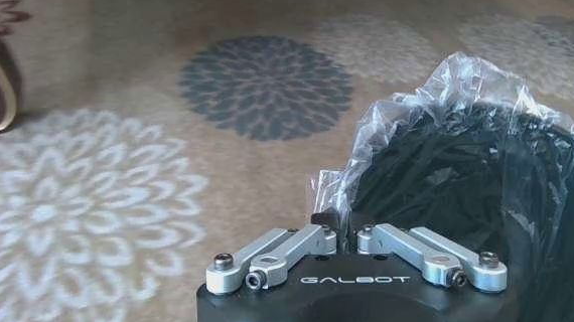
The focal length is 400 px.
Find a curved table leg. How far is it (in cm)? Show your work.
Position in the image: (10, 81)
Opposite edges: (9, 51), (9, 125)
Apparent size = 125 - 51 = 74 px
True size ≈ 12.3 cm
Distance from the camera = focal length × true size / apparent size = 400 × 12.3 / 74 = 66.5 cm
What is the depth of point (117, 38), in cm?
89.7
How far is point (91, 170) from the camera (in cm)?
63.3
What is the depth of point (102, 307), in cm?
49.0
